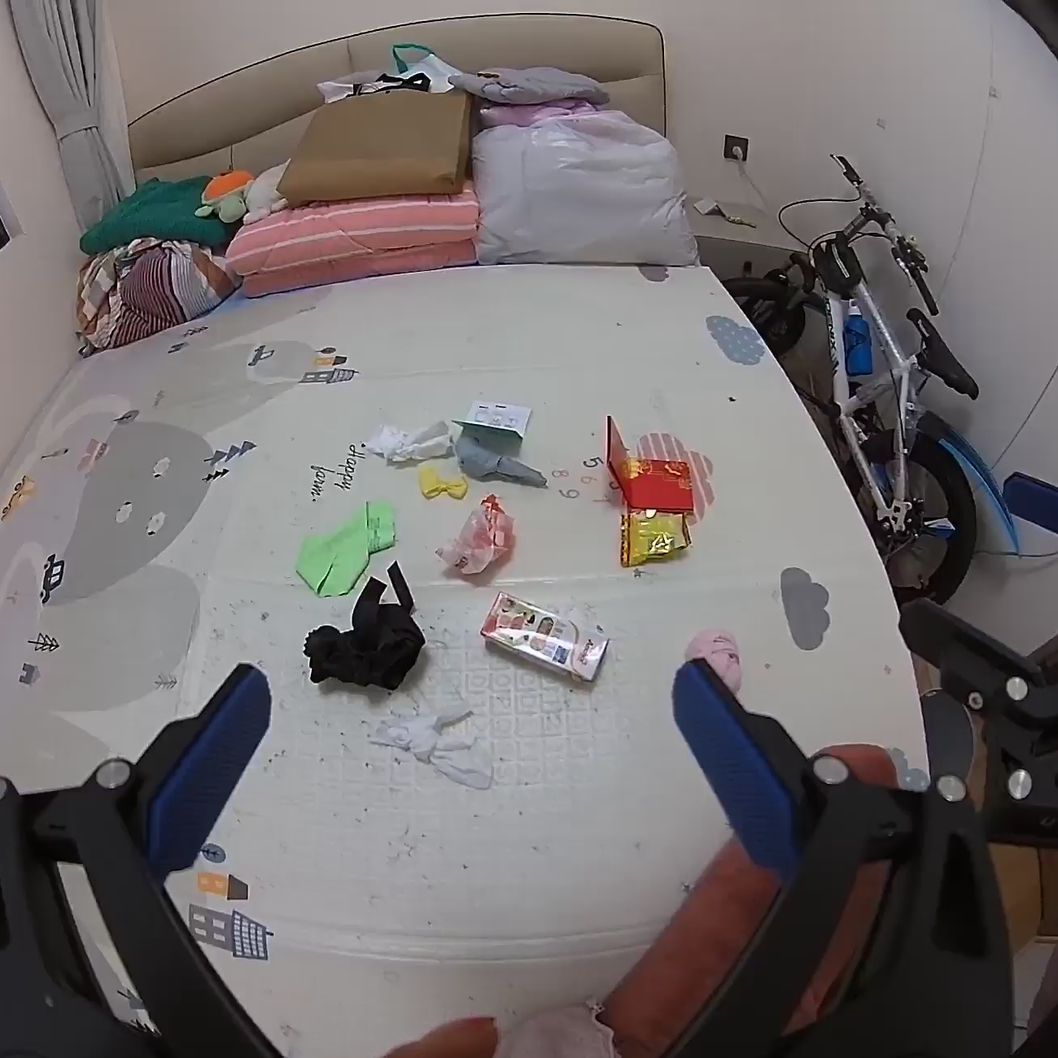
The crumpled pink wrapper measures 58 mm across.
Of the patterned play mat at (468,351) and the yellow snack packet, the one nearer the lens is the yellow snack packet.
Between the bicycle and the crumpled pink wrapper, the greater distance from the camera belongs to the bicycle.
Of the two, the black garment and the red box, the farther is the red box.
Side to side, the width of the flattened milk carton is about 53 mm.
